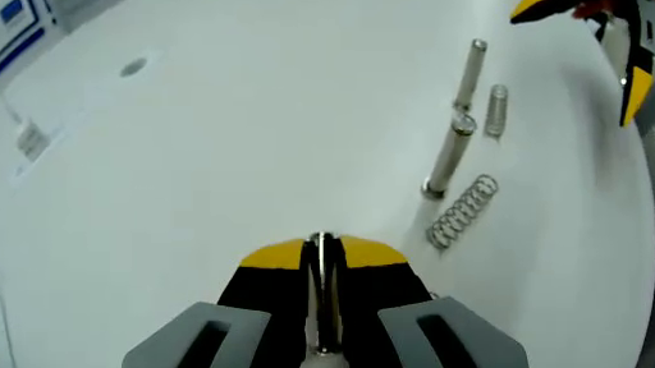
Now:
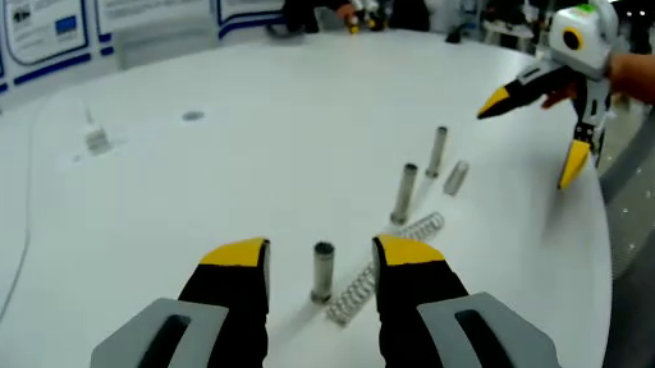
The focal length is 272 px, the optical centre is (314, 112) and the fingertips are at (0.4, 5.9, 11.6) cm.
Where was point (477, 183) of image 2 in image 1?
[521, 114]
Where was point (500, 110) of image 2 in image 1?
[537, 14]
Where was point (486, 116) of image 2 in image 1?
[521, 21]
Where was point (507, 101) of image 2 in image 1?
[543, 4]
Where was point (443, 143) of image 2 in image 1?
[480, 64]
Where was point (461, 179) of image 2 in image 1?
[503, 112]
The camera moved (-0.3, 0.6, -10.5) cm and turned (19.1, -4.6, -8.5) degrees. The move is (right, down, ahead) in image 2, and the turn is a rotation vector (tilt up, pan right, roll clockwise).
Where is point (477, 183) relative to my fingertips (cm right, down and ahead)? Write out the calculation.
In image 1: (521, 114)
Lens distortion: too large to triangulate
Depth ≈ 25.8 cm
Right of the camera ≈ 18.3 cm
Down from the camera ≈ 7.9 cm
Offset = (right, down, depth) - fingertips = (18.3, 7.9, 25.8) - (0.4, 5.9, 11.6) = (17.9, 2.0, 14.2) cm
Between the fingers? no
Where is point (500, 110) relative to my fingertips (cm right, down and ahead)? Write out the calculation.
In image 1: (537, 14)
Lens distortion: too large to triangulate
Depth ≈ 25.8 cm
Right of the camera ≈ 21.2 cm
Down from the camera ≈ -0.2 cm
Offset = (right, down, depth) - fingertips = (21.2, -0.2, 25.8) - (0.4, 5.9, 11.6) = (20.8, -6.1, 14.2) cm
Between the fingers? no
